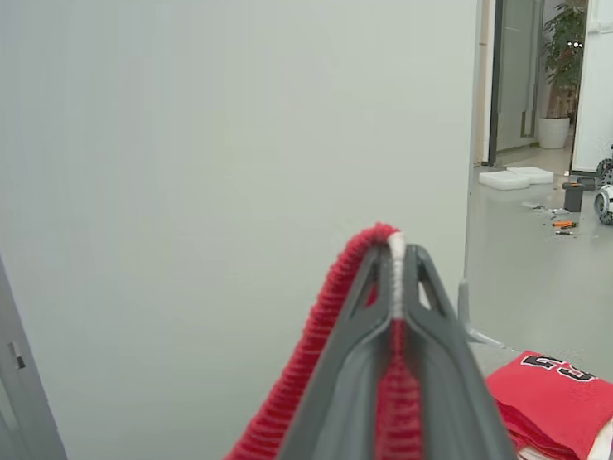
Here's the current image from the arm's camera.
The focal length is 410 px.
Relative to the camera, the surface at (366, 280) sits at a depth of 8.9 centimeters.
The surface at (12, 424) is at a depth of 53.1 centimeters.
From the lens, the surface at (565, 249) is about 184.4 centimeters away.
Of the surface at (600, 317) and the surface at (190, 107), the more remote from the camera is the surface at (600, 317).
